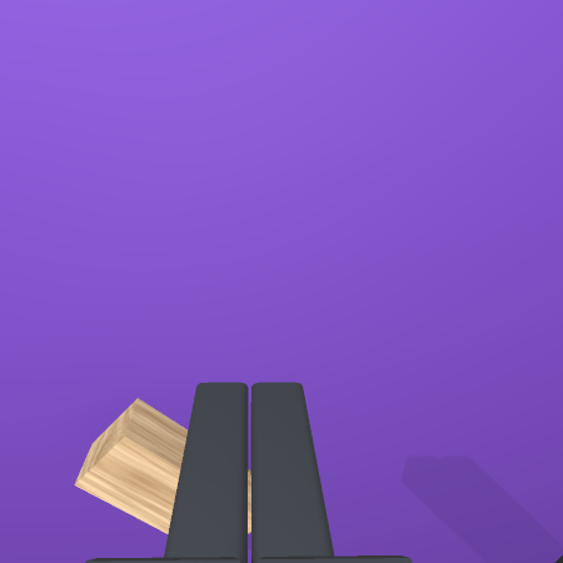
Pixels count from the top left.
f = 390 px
For this image, is the camera closer to the spot at pixel <280, 329> or not, when compared with the spot at pixel <190, 96>?
No.

Okay, the spot at pixel <198, 56> versus the spot at pixel <103, 365>: which one's closer to the camera?
The spot at pixel <198, 56>.

Estimate the distance from the camera to the block @ <140, 466>. [centimetres]
16.7 centimetres.

Estimate the distance that separates the block @ <140, 466> and the spot at pixel <190, 96>. [centimetres]
15.0 centimetres.

Check which of the spot at pixel <26, 136> and the spot at pixel <532, 274> is farther from the camera.
The spot at pixel <532, 274>.

Give the depth of the spot at pixel <152, 464> relative to the camera. [centimetres]
16.8 centimetres.

How far is the spot at pixel <103, 365> from the spot at pixel <198, 56> in centimetres?
13.2 centimetres.

Checking: how far is the spot at pixel <152, 464> from the spot at pixel <26, 136> in centimetres?
13.9 centimetres.

